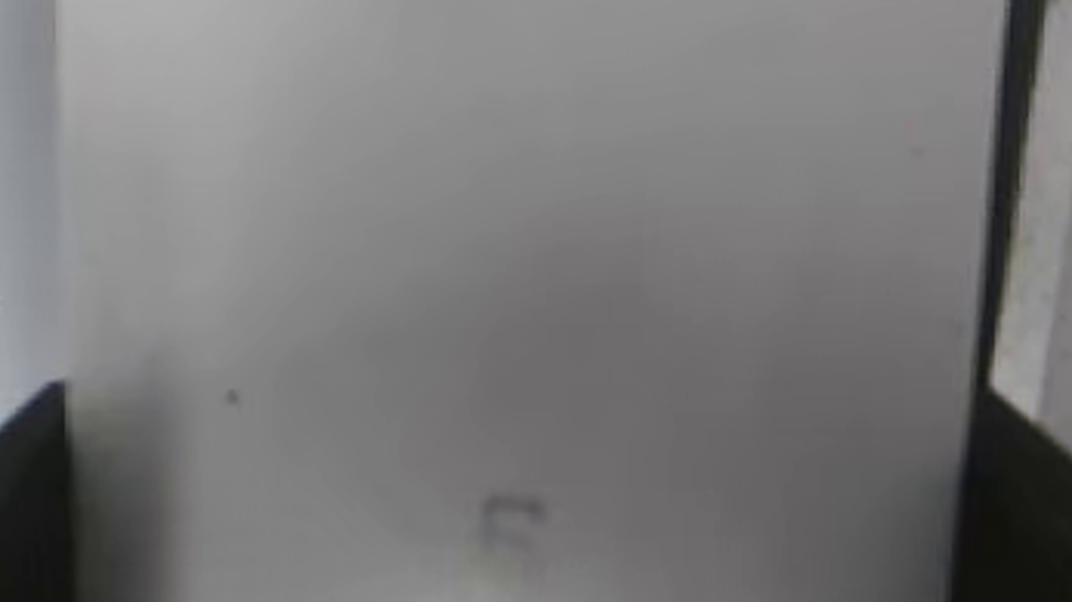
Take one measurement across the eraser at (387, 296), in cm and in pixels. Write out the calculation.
Real size ~ 6.1 cm
Edges: (69, 296), (977, 296)
Size in pixels = 977 - 69 = 908 px
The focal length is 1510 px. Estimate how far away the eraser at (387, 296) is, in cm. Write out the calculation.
Depth = focal length * real size / size in pixels = 1510 * 6.1 / 908 = 10.1 cm
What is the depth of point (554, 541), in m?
0.103
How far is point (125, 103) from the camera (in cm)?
10.0
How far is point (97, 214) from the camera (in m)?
0.101
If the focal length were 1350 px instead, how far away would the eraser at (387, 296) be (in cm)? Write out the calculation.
Depth = focal length * real size / size in pixels = 1350 * 6.1 / 908 = 9.1 cm
